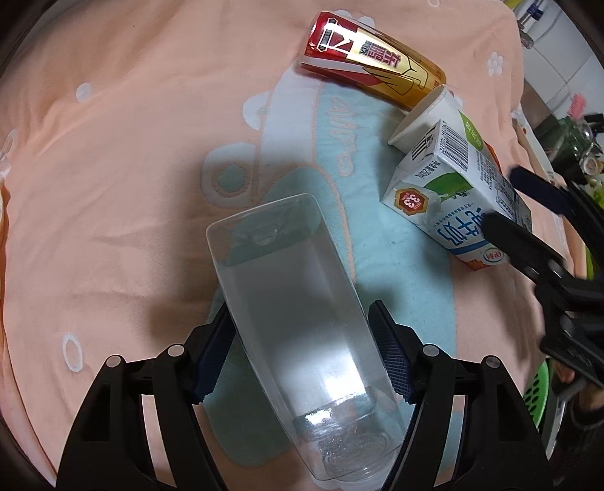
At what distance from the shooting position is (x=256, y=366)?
8.4 centimetres

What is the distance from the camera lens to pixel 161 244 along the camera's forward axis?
12.3cm

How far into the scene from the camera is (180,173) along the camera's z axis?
0.457 ft

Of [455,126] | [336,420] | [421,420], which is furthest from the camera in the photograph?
[455,126]

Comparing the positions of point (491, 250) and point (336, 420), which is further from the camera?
point (491, 250)

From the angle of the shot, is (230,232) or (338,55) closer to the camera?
(230,232)

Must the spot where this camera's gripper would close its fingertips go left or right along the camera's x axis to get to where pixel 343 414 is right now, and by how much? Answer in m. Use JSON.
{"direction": "right", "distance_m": 0.017}

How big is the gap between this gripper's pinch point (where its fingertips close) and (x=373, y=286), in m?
0.05

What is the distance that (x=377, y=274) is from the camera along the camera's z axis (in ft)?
0.47

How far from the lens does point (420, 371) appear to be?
66mm

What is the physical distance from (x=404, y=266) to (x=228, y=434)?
0.518ft

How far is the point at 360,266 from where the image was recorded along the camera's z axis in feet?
0.47

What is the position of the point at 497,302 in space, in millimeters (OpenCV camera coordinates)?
(183, 55, 159)

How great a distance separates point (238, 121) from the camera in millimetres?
161

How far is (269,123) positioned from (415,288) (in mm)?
165

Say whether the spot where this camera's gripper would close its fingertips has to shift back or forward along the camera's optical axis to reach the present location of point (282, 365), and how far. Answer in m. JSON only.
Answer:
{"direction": "back", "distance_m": 0.045}

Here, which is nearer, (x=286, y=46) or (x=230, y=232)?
(x=230, y=232)

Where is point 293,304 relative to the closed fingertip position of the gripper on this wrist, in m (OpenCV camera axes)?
(-0.004, -0.010, -0.037)

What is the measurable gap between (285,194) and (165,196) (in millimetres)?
81

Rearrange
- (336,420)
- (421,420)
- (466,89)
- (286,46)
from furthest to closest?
(466,89)
(286,46)
(336,420)
(421,420)

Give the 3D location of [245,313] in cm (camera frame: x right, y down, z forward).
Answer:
(-2.4, 2.8, 9.1)

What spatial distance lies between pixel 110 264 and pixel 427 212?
0.701 ft

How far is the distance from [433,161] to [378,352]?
0.327 feet

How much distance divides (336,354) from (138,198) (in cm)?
15.2

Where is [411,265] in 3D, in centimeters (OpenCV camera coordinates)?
(7.6, 1.5, 15.1)

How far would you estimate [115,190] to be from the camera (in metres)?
0.12

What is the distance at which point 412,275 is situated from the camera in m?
0.15
